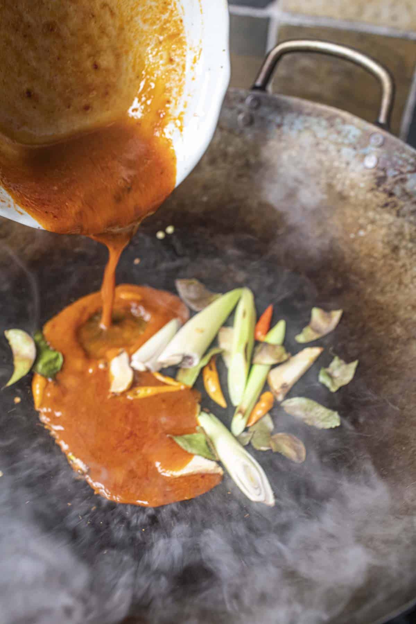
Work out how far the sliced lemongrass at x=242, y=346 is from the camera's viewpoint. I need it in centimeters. 49.6 centimeters.
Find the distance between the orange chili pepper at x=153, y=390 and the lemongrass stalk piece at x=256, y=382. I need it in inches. 2.3 inches.
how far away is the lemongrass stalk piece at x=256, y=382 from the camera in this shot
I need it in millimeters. 480 millimeters.
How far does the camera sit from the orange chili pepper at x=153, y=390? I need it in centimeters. 47.4 centimeters.
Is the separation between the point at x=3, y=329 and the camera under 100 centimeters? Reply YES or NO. YES.
